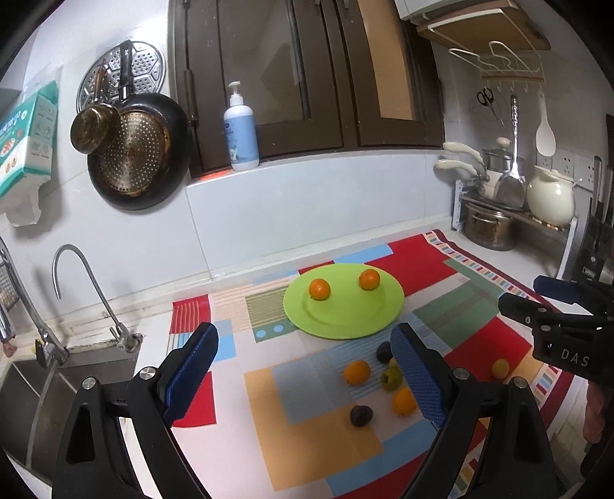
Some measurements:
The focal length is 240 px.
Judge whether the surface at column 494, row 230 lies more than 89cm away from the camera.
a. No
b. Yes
a
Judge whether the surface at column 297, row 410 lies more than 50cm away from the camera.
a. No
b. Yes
a
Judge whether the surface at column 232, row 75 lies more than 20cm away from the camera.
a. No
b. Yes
b
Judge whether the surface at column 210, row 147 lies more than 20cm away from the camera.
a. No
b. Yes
b
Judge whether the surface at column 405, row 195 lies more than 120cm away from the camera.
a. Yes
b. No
b
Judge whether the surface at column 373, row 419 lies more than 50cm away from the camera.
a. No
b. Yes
a
